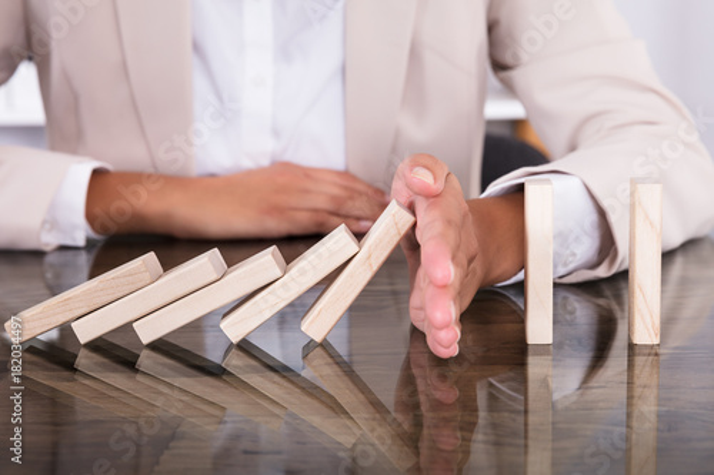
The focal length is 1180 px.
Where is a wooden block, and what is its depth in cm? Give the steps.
Location: (646, 261)
Edge pixels: (644, 344), (646, 180)
Size in pixels = √((646 − 644)² + (344 − 180)²) = 164 px
True size ≈ 7.5 cm
Distance = focal length × true size / size in pixels = 1180 × 7.5 / 164 = 54.0 cm
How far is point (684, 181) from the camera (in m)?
0.75
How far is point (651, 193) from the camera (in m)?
0.54
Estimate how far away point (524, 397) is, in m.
0.47
